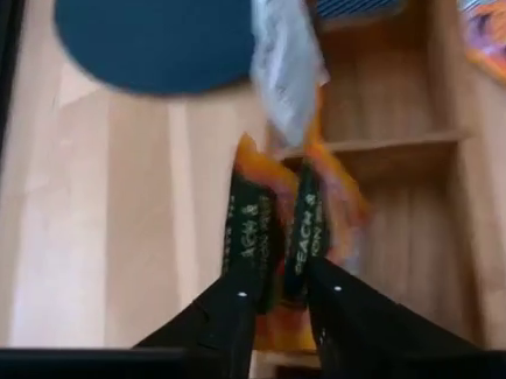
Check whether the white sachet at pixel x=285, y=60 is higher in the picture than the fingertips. Yes.
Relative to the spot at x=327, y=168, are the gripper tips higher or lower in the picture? In the picture, the gripper tips appear lower than the spot at x=327, y=168.
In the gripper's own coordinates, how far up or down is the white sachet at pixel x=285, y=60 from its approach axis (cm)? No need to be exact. The gripper's vertical error to the white sachet at pixel x=285, y=60, expressed in its own frame, is 6 cm up.
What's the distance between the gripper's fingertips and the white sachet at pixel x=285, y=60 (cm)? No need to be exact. Around 8 cm to the white sachet at pixel x=285, y=60.
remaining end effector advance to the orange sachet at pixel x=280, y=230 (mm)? That'd be 10 mm.
